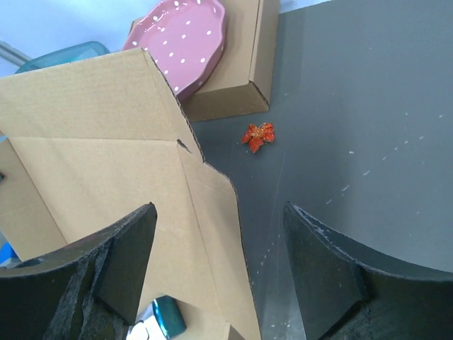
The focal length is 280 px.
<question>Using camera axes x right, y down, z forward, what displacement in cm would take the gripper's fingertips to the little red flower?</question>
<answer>(4.6, -6.9, 21.7)</answer>
